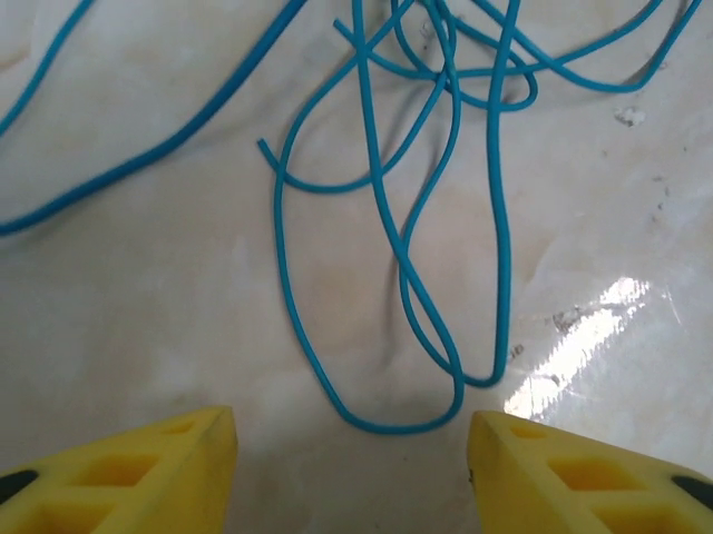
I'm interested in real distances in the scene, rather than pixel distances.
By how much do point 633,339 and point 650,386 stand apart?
0.038 ft

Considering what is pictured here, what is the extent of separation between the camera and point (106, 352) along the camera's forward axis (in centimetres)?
10.2

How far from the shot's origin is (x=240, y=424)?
0.101 meters

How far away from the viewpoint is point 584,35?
0.112 m

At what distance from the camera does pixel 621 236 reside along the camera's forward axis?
10.7cm

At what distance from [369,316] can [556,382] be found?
4.7 cm

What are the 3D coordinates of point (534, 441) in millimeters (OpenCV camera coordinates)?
(32, 30, 76)

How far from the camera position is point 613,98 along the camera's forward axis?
111 millimetres

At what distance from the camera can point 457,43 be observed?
0.367 feet

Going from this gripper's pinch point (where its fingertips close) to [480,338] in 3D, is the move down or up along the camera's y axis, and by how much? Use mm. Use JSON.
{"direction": "up", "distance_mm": 18}

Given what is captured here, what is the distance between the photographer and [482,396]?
0.102 metres

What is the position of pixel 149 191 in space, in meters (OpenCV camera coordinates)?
(-0.049, -0.019, 0.106)

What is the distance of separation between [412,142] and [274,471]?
0.085 meters

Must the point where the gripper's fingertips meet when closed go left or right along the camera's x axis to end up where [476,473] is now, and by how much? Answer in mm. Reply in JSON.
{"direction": "right", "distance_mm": 25}

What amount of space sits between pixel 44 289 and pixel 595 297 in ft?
0.435

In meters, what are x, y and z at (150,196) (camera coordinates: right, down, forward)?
(-0.048, -0.018, 0.106)

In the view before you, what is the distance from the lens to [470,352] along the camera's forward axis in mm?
104

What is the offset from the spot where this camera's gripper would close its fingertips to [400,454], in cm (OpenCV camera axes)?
(1.1, 0.8, 0.7)

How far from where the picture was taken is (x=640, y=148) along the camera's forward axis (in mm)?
109

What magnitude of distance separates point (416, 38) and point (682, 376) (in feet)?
0.347

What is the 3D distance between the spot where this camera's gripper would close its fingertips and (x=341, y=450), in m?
0.010

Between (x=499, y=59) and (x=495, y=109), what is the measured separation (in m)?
0.013
